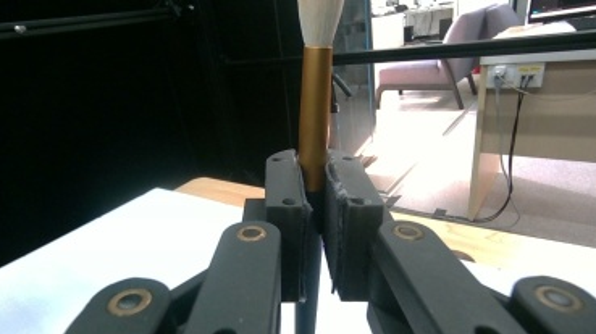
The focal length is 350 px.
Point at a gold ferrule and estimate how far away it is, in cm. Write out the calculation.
Location: (315, 92)
Opposite edges: (310, 191), (318, 47)
Apparent size = √((318 − 310)² + (191 − 47)²) = 144 px
True size ≈ 4.1 cm
Distance = focal length × true size / apparent size = 350 × 4.1 / 144 = 10.0 cm
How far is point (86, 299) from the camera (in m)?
0.420
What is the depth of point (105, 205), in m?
1.294
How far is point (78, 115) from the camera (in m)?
1.172
